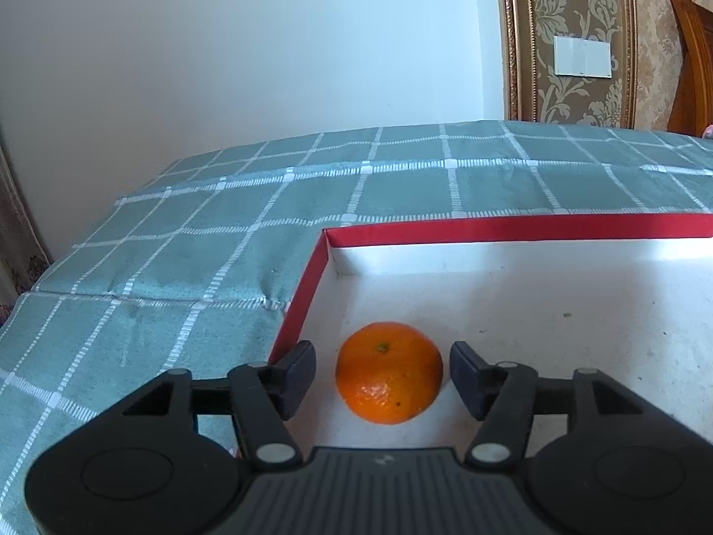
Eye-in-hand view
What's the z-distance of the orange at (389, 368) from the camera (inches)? 5.2
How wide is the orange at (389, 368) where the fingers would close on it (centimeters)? 4.2
